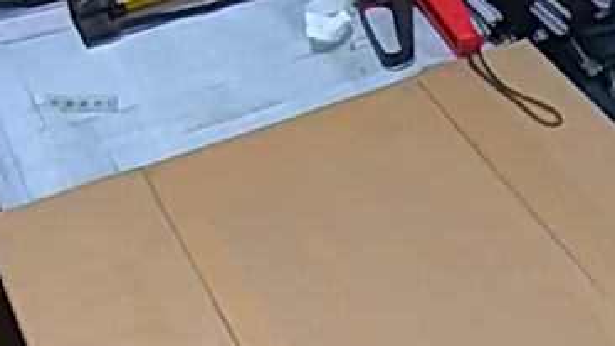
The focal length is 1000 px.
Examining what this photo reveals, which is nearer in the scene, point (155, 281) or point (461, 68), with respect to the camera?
point (155, 281)

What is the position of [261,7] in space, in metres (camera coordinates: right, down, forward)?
(-0.045, -0.161, 0.970)

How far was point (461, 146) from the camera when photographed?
80.1 cm

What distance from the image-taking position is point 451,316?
712 millimetres

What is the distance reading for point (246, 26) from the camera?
951mm

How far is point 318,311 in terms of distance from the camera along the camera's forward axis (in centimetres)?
71.1

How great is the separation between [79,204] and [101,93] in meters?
0.14

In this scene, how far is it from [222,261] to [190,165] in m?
0.10

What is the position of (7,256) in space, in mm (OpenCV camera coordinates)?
(-216, 60, 724)

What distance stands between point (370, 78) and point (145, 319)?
32.9 cm

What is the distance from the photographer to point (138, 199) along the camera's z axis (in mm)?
764

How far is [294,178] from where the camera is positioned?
780 mm

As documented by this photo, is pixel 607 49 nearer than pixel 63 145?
No

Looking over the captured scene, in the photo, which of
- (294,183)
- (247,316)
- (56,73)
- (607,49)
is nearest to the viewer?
(247,316)

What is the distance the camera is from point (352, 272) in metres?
0.73

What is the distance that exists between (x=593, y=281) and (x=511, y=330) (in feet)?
0.28

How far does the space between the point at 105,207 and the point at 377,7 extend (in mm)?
349

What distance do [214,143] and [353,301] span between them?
0.19 meters

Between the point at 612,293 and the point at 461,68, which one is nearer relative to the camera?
the point at 612,293

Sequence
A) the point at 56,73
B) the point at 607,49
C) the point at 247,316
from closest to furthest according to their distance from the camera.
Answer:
the point at 247,316 < the point at 56,73 < the point at 607,49

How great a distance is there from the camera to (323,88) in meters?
0.89

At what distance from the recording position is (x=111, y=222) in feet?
2.45

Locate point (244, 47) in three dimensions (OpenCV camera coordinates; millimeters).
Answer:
(-59, -117, 931)
